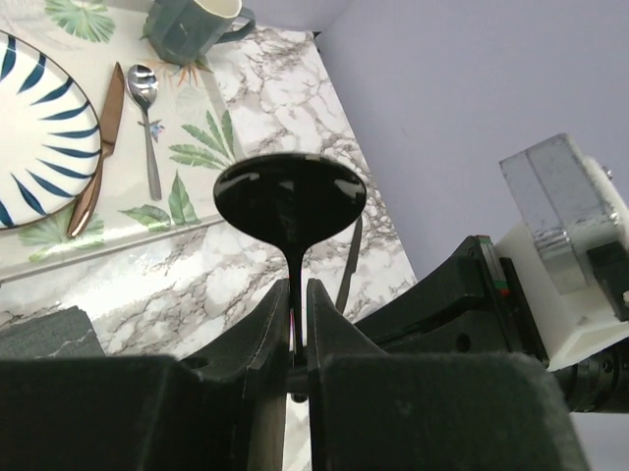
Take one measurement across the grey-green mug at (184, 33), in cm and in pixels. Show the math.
Real size ≈ 13.2 cm
Endpoints: (143, 33), (249, 33)
Size in pixels = 249 - 143 = 106 px
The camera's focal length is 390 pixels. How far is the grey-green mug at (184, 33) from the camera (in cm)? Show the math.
Depth = focal length × real size / size in pixels = 390 × 13.2 / 106 = 48.6 cm
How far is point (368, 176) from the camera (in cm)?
74.3
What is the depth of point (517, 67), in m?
0.579
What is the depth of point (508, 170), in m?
0.129
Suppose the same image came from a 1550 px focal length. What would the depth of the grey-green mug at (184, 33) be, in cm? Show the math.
Depth = focal length × real size / size in pixels = 1550 × 13.2 / 106 = 193.0 cm
